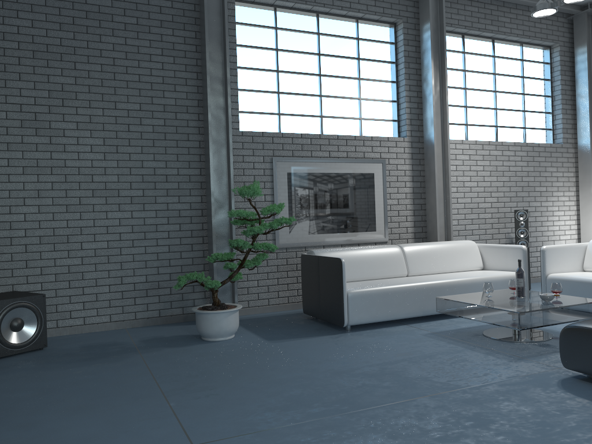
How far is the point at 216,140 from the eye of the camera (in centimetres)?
524

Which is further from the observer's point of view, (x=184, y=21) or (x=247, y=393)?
(x=184, y=21)

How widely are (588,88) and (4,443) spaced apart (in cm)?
805

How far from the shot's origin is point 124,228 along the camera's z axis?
507 cm

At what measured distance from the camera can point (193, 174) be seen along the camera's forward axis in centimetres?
536

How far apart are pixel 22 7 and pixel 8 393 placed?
350cm

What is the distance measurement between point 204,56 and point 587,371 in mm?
4267

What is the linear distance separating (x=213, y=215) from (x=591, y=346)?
11.3 feet

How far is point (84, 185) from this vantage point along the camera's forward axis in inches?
194

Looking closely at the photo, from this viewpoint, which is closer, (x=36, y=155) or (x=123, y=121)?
(x=36, y=155)

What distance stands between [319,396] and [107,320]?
288 cm

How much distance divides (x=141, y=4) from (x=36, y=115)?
1532 mm

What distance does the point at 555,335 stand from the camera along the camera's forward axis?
4.16 meters

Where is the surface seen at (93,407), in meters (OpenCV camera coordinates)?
(-1.13, 1.03, 2.86)

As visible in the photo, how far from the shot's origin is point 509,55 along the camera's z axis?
24.5 ft

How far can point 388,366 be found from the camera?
344 centimetres

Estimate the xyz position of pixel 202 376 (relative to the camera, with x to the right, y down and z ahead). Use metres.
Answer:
(-0.62, 1.02, 3.38)

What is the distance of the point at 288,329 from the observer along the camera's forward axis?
4752 millimetres

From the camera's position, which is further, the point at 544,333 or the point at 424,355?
the point at 544,333

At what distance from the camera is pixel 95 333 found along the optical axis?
4.85m

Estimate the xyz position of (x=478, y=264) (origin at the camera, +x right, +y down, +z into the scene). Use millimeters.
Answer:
(2085, 484, 5843)

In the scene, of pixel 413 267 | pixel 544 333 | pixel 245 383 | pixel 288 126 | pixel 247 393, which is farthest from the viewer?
pixel 288 126

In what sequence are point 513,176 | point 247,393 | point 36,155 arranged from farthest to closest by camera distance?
point 513,176 > point 36,155 > point 247,393
